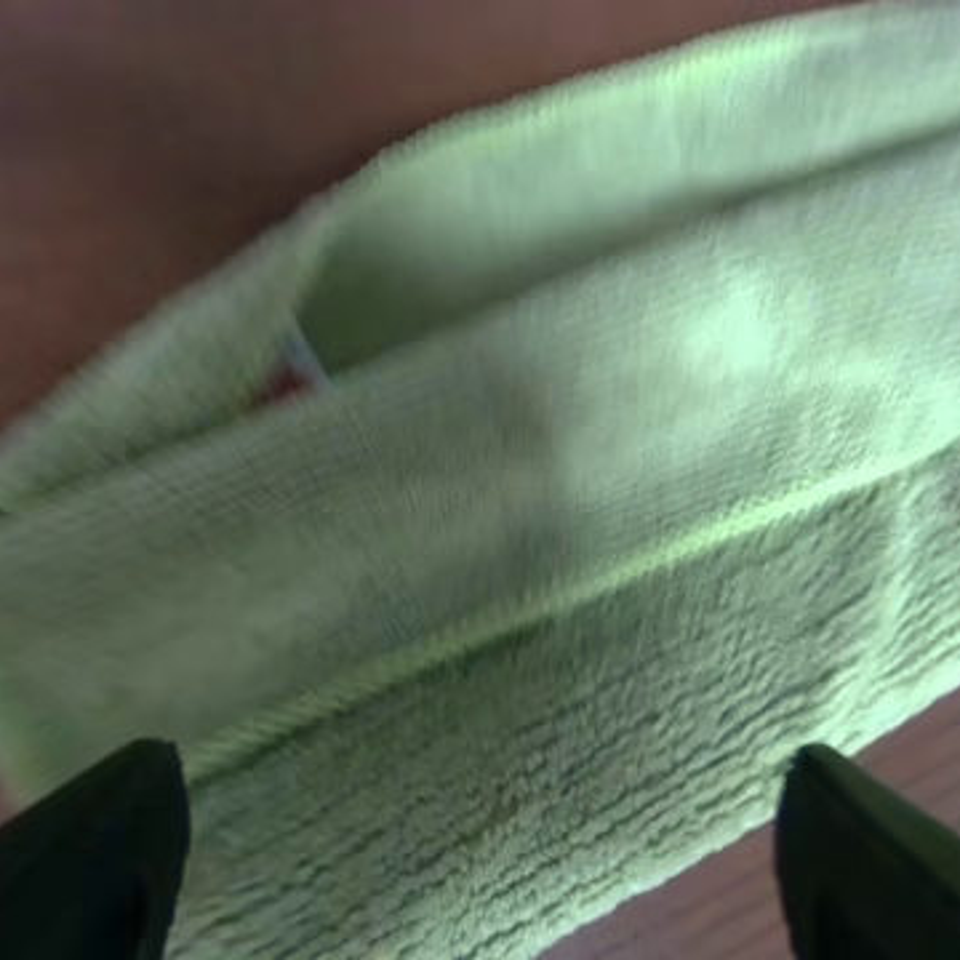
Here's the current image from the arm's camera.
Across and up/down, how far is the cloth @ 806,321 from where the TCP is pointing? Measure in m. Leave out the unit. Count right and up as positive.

[0.058, 0.031]

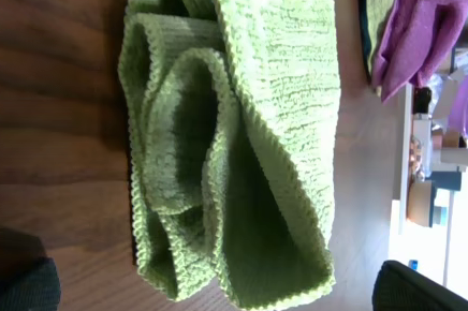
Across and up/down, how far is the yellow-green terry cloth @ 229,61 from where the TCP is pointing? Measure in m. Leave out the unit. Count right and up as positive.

[0.006, 0.052]

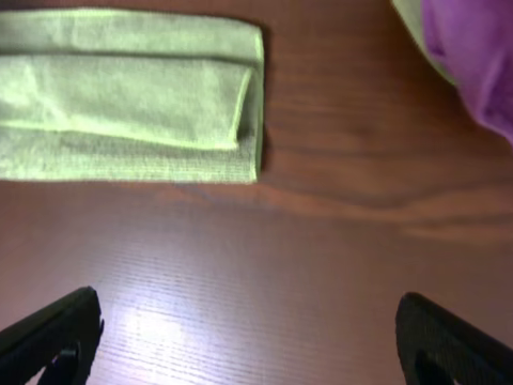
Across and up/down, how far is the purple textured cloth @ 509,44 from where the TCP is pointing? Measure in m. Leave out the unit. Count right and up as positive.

[0.126, 0.067]

